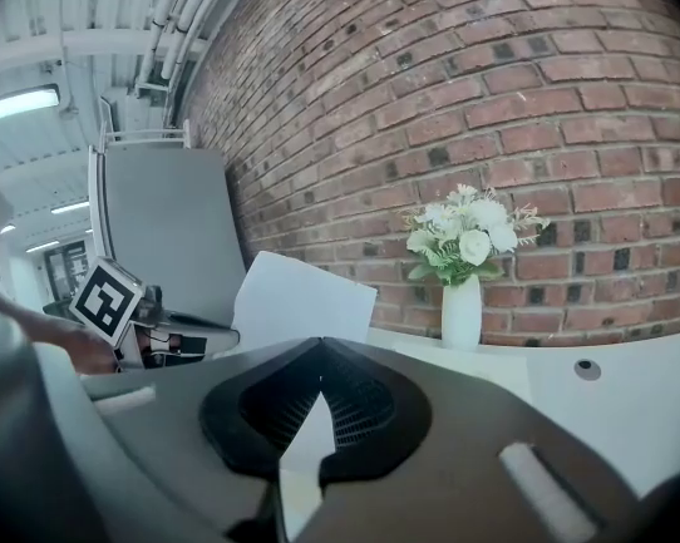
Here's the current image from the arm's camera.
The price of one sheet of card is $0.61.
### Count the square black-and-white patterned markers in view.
One

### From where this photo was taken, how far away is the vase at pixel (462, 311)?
12.0 in

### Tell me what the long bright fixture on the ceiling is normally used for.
Lighting the room

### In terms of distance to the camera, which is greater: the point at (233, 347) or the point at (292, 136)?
The point at (292, 136)

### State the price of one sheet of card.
$0.61

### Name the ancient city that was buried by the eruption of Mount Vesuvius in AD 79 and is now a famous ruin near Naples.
Pompeii

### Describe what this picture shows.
A wide-angle view over a dark gripper shows white flowers in a pale vase on a white table beside a red brick wall.

